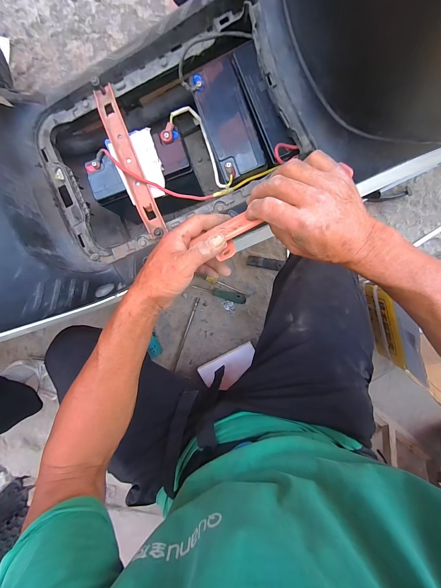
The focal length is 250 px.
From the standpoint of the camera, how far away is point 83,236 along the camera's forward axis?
0.447 m

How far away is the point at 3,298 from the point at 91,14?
92.0 centimetres

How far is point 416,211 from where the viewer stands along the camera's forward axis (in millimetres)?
693

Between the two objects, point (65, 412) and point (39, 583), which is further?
point (65, 412)

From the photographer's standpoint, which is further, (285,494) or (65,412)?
(65,412)

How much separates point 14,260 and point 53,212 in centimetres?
13.0

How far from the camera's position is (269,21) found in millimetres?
336

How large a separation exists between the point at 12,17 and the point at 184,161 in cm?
91.2

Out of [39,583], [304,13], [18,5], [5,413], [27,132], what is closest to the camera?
[39,583]

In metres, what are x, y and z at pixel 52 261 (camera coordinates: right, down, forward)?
(-0.257, -0.049, 0.382)

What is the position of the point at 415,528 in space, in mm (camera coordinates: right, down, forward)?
(157, 188, 201)

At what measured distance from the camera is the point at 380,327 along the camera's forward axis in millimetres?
582

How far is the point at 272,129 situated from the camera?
1.269ft

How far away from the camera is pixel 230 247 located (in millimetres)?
314

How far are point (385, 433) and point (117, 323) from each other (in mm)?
802

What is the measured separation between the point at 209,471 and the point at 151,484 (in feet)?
0.647

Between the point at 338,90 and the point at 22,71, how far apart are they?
986mm

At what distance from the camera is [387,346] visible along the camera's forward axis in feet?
1.872

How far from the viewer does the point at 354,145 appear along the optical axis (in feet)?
1.118

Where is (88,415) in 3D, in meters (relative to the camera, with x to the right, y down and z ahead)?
(-0.157, 0.145, 0.299)

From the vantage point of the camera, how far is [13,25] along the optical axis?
75.9 centimetres

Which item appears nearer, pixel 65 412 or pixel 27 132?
pixel 65 412

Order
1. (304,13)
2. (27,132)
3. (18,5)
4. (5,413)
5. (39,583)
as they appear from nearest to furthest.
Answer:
(39,583), (304,13), (27,132), (5,413), (18,5)
